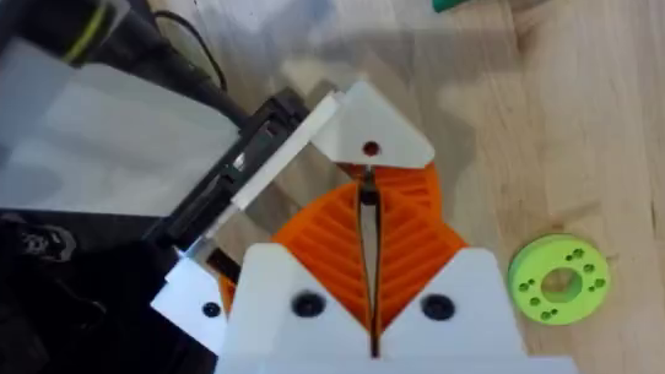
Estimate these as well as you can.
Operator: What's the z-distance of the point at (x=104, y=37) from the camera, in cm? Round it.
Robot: 12 centimetres.
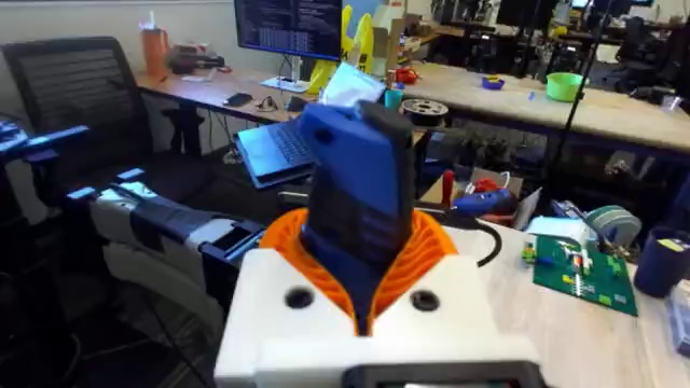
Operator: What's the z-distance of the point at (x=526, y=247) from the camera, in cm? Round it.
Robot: 75 centimetres.
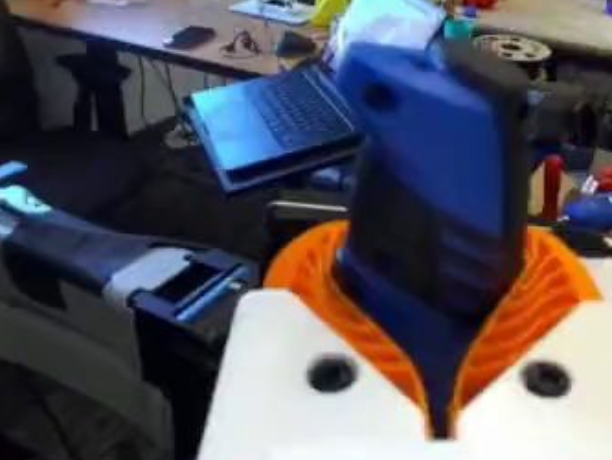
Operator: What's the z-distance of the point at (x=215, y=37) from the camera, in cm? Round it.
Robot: 184 centimetres.
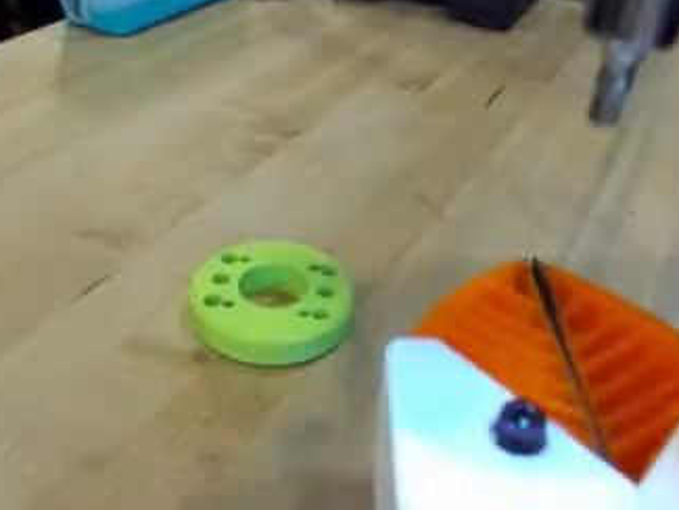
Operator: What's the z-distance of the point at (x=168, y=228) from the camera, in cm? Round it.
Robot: 50 centimetres.
